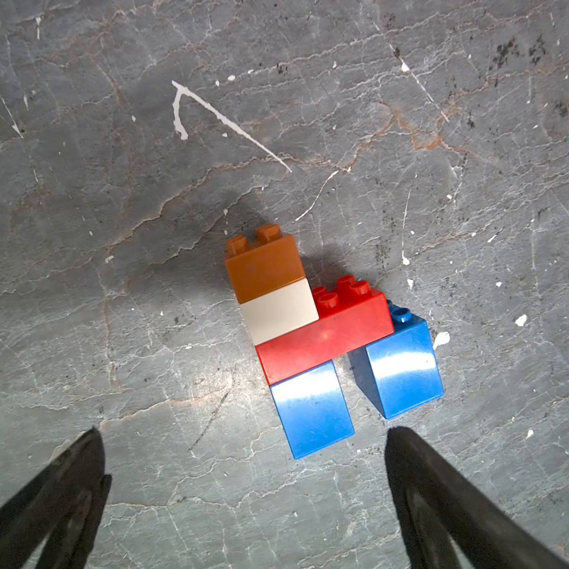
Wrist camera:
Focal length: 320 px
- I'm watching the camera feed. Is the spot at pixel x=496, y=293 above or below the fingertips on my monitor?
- In the picture, the spot at pixel x=496, y=293 is above the fingertips.
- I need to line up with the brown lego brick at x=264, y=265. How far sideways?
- Around 6 mm to the right.
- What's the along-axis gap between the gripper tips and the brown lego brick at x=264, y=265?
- 61 mm in the pointing direction.
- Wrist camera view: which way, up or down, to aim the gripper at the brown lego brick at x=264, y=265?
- Shift up, then it points at the brown lego brick at x=264, y=265.
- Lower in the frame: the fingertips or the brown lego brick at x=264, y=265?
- In the frame, the fingertips appear lower than the brown lego brick at x=264, y=265.
